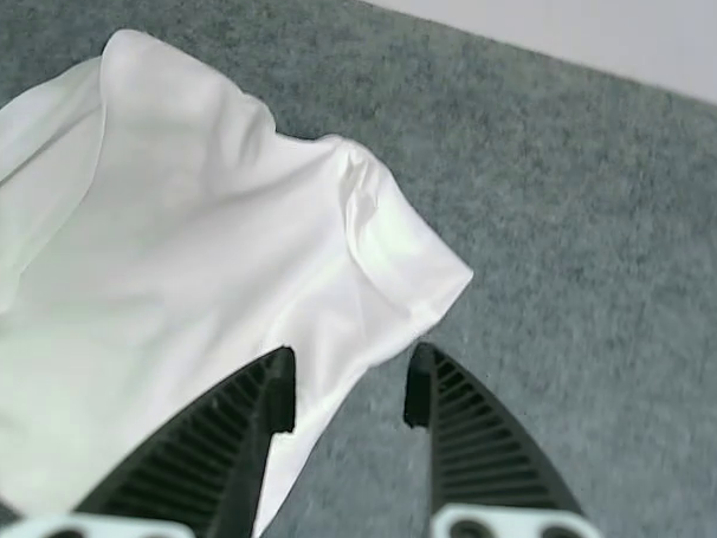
- depth reading for pixel (628, 92): 39.9 centimetres.
- pixel (139, 338) z distance from camera: 31.2 centimetres.
- measured depth of pixel (291, 227): 34.1 centimetres.
- depth at pixel (75, 92): 35.1 centimetres.
- camera range to pixel (191, 168): 34.1 centimetres.
- pixel (139, 338) ↔ pixel (291, 227) distance: 11.2 centimetres.
